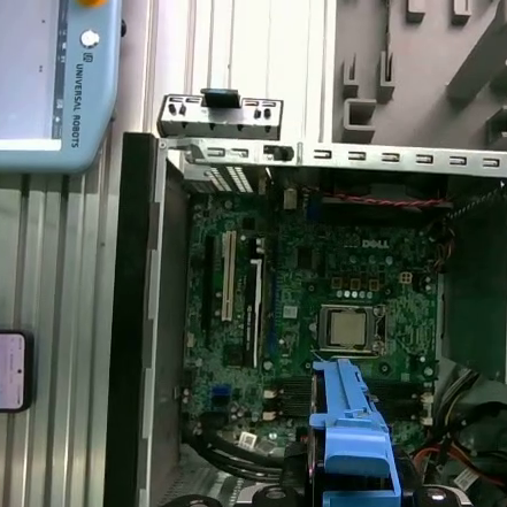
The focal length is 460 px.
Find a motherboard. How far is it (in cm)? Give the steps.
Position in the image: (291, 290)
Edge pixels: (187, 317), (439, 327)
Apparent span = sqrt((439 - 187)^2 + (327 - 317)^2) = 252 px
True span ≈ 24.5 cm
Depth = focal length * true span / apparent span = 460 * 24.5 / 252 = 44.7 cm
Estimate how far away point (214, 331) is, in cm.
43.8
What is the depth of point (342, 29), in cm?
46.4
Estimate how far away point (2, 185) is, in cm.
45.6
